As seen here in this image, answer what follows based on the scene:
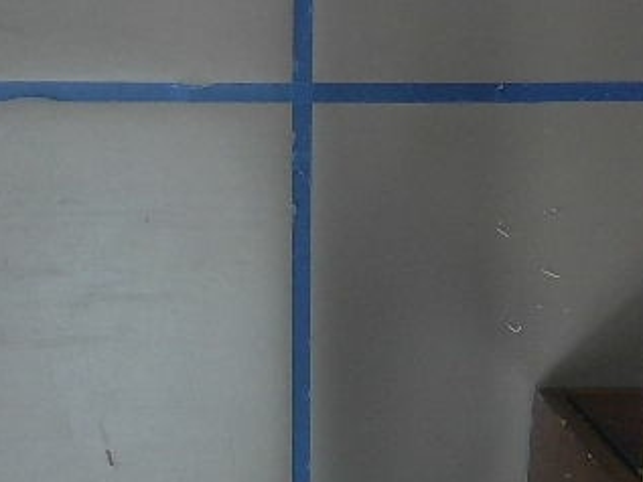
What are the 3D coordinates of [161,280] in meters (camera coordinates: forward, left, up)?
(0.480, 0.082, -0.020)

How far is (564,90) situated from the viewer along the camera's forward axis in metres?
0.474

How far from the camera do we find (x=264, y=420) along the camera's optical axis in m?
0.493

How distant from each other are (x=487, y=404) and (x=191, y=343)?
0.159m

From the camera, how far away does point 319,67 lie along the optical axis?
18.49 inches

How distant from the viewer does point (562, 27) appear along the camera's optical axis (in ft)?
1.545

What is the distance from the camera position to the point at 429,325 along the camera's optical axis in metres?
0.489

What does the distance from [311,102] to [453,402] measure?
0.570 ft

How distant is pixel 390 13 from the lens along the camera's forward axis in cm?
46.7

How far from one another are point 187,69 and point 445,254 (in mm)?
160

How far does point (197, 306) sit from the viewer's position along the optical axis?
0.483 metres

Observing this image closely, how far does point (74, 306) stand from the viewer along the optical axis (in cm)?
48.1

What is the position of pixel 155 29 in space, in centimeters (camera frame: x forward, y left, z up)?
(46.5, 8.2, 10.5)

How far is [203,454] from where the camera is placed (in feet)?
1.620

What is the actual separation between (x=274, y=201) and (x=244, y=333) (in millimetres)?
70

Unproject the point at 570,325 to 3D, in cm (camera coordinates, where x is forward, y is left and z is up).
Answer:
(49.3, -13.1, -4.4)

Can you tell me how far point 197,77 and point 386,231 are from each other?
0.123 meters

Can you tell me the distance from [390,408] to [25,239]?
207 mm
